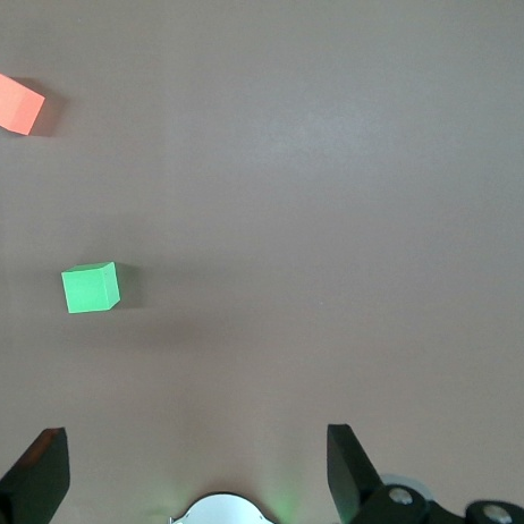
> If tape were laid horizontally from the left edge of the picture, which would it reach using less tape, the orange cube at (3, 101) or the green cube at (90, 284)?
the orange cube
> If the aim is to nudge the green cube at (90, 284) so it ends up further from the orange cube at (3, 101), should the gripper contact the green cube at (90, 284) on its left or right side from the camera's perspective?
left
